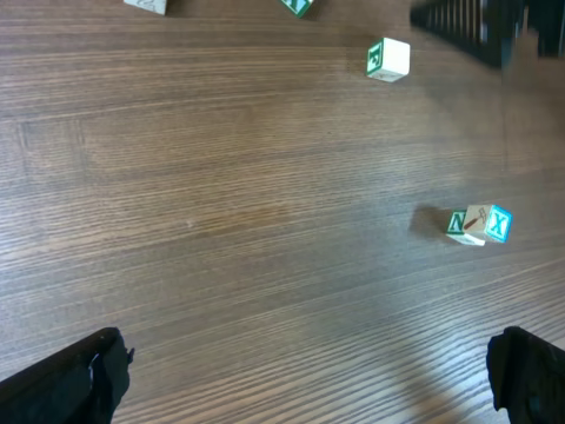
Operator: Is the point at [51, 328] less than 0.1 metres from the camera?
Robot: No.
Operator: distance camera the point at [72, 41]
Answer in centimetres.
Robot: 29.6 centimetres.
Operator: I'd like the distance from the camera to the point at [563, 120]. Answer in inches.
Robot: 18.6 inches.
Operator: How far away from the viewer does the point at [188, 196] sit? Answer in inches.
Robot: 12.6 inches.
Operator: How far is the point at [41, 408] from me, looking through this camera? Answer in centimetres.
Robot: 7.0 centimetres.
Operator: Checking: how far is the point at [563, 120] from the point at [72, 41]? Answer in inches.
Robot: 21.9 inches.
